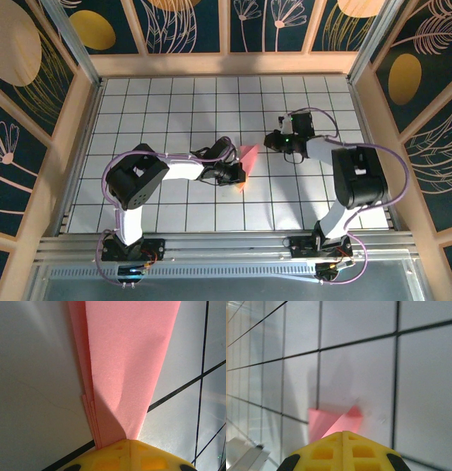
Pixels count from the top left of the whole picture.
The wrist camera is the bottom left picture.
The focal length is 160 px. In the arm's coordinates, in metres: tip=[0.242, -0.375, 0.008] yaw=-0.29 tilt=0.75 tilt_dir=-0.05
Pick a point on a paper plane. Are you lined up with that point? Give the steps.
Paper plane: at (126, 364)
Going straight down, the gripper lands at: (126, 446)
Gap right in the image ≈ -0.002 m
Gap up in the image ≈ 0.048 m
Image right, in the arm's axes = (cos(yaw), sin(yaw)) = (cos(-0.29), sin(-0.29)) = (0.958, -0.286)
Image up, in the arm's axes = (-sin(yaw), cos(yaw)) = (0.286, 0.958)
Move = gap right × image right + gap up × image up = -0.002 × (0.958, -0.286) + 0.048 × (0.286, 0.958) = (0.012, 0.047) m
Target = tip + move = (0.242, -0.375) + (0.012, 0.047) = (0.254, -0.328) m
Distance to move = √(0.012² + 0.047²) = 0.049 m
Lined up (within 0.02 m)? 0.049 ≥ 0.02, so no
